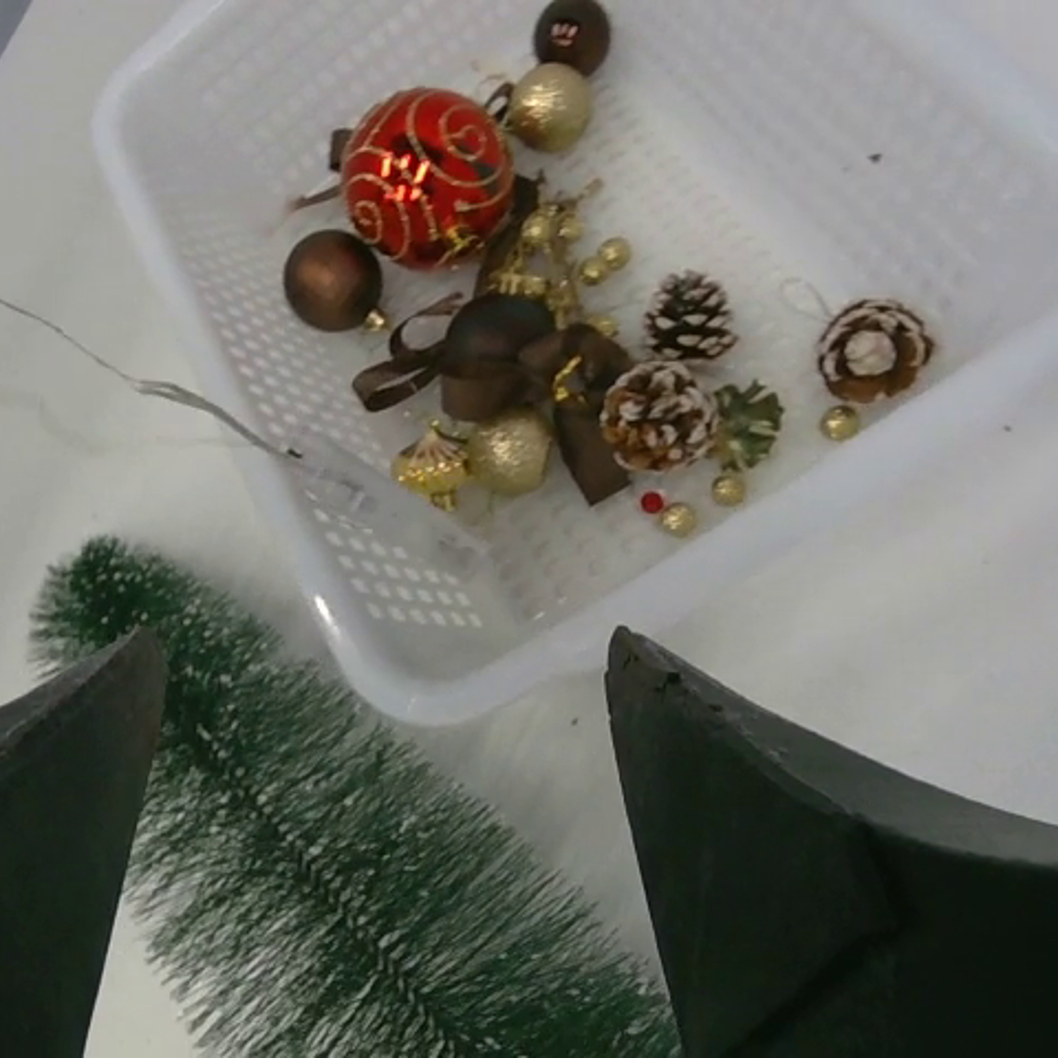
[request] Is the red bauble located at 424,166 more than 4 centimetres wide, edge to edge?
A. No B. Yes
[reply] B.
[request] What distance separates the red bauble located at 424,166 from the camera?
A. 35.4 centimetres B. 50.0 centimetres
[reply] A.
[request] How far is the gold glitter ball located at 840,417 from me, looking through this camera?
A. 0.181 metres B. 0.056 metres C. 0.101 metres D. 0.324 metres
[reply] D.
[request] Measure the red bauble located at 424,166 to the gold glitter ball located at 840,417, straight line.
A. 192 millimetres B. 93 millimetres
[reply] A.
